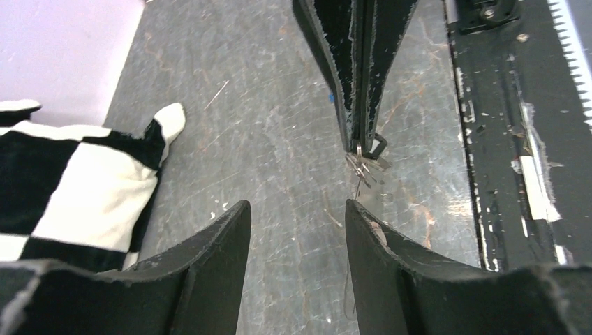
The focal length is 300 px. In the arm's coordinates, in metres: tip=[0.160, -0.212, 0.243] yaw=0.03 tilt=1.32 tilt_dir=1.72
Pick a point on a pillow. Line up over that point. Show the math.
Pillow: at (79, 178)
Going straight down, the gripper lands at: (384, 259)
Error right in the image: about -0.379 m
Error up in the image: about 0.115 m
Image right, in the arm's axes = (cos(yaw), sin(yaw)) = (cos(0.03), sin(0.03)) = (1.000, 0.030)
Image up, in the arm's axes = (-sin(yaw), cos(yaw)) = (-0.030, 1.000)
Move = error right * image right + error up * image up = -0.379 * (1.000, 0.030) + 0.115 * (-0.030, 1.000) = (-0.382, 0.104) m
Goal = tip + move = (0.160, -0.212) + (-0.382, 0.104) = (-0.222, -0.108) m
Length of the move = sqrt((-0.382)^2 + 0.104^2) = 0.396 m
Lined up before moving (within 0.02 m)? 0.396 >= 0.02, so no
